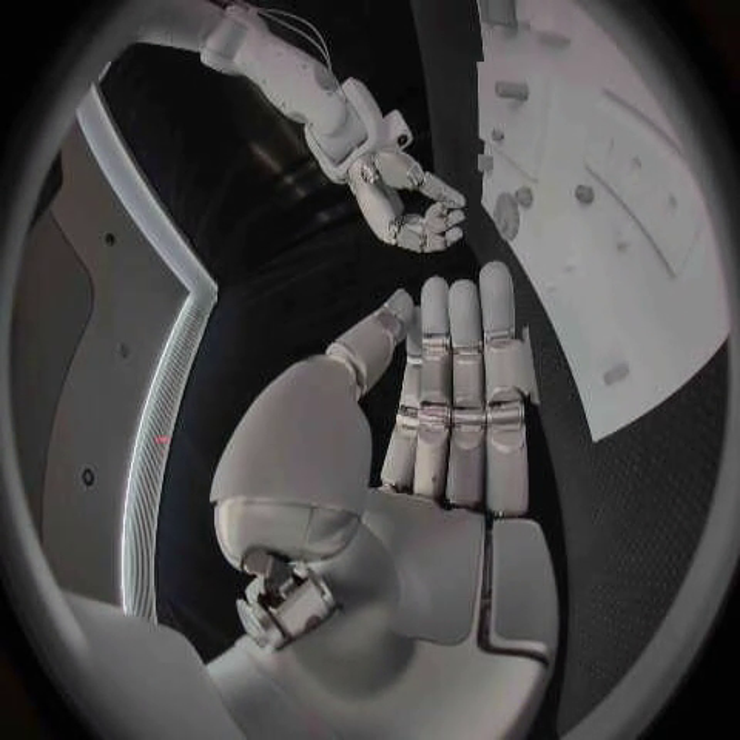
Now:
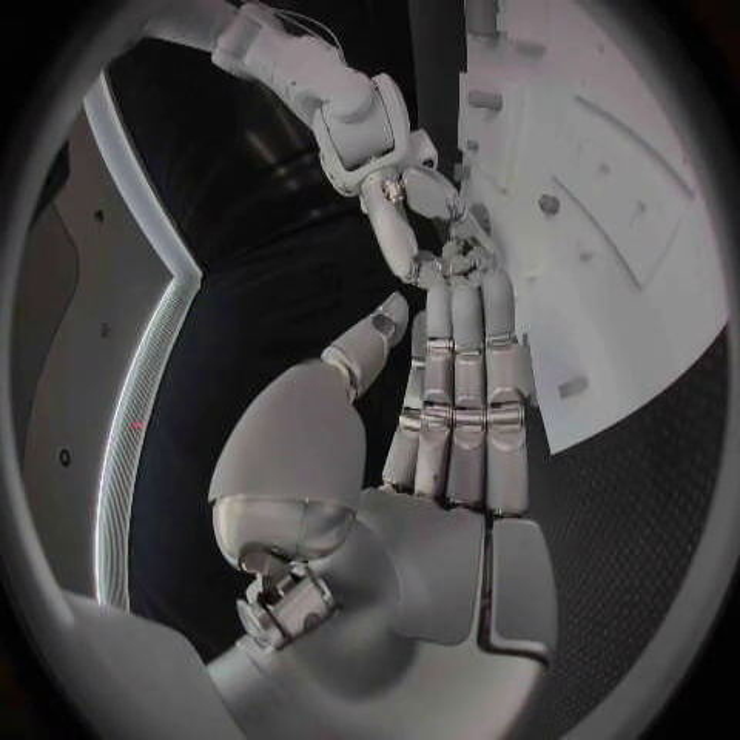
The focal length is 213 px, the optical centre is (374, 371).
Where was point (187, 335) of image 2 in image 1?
[206, 349]
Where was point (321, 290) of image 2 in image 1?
[339, 293]
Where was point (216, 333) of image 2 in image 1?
[235, 345]
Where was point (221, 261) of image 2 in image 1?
[235, 273]
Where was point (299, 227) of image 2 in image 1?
[312, 232]
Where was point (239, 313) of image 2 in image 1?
[258, 323]
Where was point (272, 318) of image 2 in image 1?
[291, 325]
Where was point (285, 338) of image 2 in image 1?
[307, 344]
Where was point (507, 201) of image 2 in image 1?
[539, 190]
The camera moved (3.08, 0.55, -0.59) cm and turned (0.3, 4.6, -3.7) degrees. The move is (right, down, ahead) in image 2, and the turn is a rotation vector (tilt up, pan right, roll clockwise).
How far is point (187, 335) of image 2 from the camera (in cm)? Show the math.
Match in image 1: (206, 349)
Lens distortion: too large to triangulate
Estimated depth ~ 107.7 cm
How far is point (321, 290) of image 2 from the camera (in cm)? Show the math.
Match in image 1: (339, 293)
Lens distortion: too large to triangulate
Estimated depth ~ 103.4 cm
